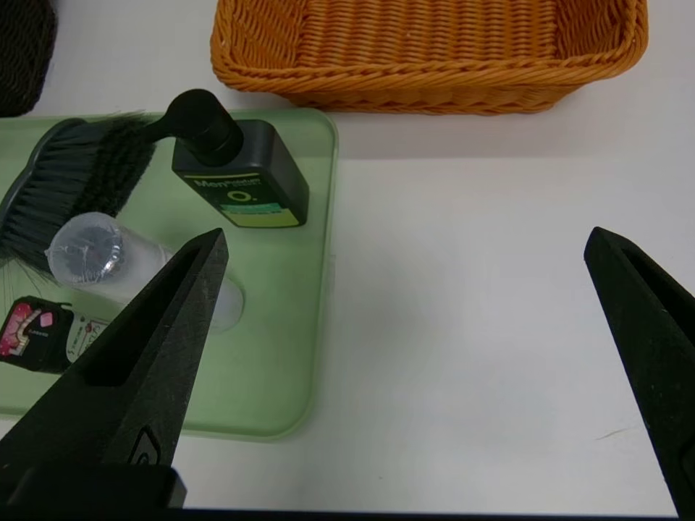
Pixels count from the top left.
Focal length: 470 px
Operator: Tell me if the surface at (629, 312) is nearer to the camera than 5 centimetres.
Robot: Nope.
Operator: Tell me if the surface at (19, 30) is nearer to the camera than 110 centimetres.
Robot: Yep.
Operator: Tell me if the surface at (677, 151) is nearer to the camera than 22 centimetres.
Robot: Nope.
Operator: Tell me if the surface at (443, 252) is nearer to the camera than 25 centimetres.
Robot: Nope.
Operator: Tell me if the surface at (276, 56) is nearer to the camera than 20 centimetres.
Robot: Nope.
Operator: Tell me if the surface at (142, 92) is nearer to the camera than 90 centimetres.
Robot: Yep.
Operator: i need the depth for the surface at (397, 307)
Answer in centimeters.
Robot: 34.8 centimetres.
